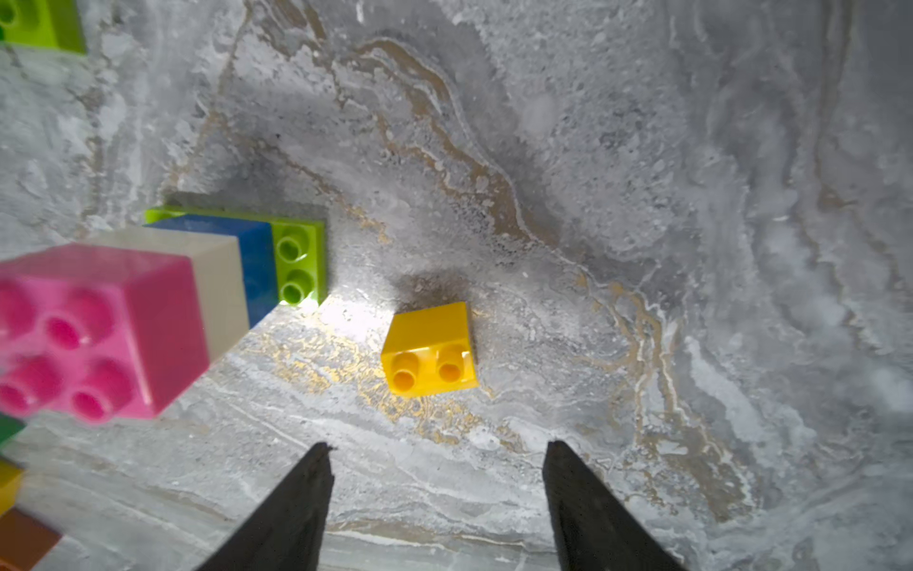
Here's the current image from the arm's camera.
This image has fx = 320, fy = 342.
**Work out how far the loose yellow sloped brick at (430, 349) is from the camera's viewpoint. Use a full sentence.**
The loose yellow sloped brick at (430, 349) has a depth from the camera of 11.1cm.

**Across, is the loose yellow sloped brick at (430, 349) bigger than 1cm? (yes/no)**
yes

